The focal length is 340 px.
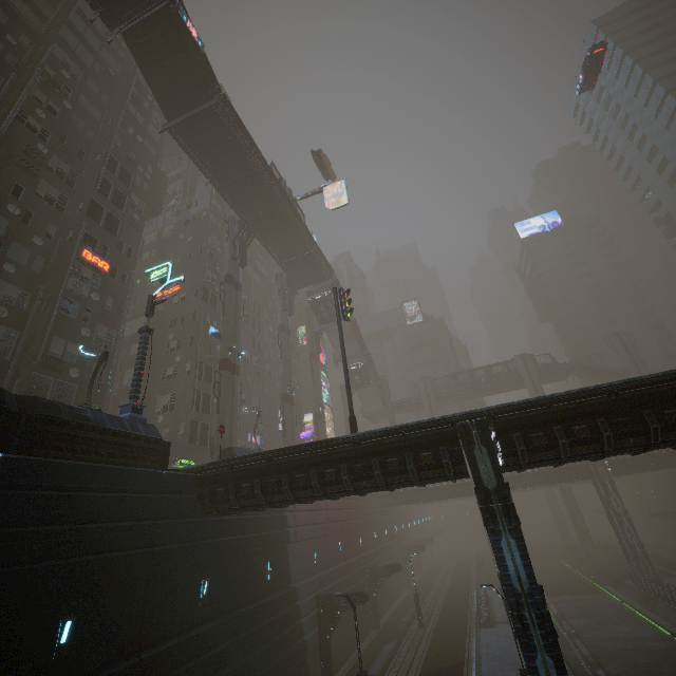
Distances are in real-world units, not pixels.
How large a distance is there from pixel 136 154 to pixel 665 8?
85.9 meters

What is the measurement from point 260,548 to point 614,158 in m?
85.9

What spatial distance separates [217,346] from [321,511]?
2135 centimetres

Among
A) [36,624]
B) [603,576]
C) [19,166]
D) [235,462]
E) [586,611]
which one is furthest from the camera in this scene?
[603,576]

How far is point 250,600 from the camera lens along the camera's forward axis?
17562 millimetres

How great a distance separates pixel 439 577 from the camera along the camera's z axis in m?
51.6

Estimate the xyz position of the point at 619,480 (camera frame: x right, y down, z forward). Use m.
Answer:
(54.97, 27.74, 66.00)

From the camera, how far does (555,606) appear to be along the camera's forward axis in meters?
32.5

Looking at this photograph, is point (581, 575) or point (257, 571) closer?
point (257, 571)

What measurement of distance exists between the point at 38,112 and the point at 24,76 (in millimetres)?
2968

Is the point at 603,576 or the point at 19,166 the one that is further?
the point at 603,576

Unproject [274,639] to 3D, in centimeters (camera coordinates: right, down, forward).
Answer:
(-345, 1627, 1823)

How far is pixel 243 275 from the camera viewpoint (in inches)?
2003

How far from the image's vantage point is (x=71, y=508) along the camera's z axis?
10727 millimetres

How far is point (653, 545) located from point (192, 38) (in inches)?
3448

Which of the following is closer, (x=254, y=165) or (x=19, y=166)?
(x=19, y=166)

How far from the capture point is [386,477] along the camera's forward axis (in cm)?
1334

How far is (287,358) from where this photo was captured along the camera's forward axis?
1577 inches

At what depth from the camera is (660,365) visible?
60281 mm

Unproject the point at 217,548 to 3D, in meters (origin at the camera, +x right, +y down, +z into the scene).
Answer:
(-5.74, 9.99, 16.03)

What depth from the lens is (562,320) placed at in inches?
2847

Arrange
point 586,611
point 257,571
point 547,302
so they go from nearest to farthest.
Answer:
1. point 257,571
2. point 586,611
3. point 547,302

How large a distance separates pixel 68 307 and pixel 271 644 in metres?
23.8
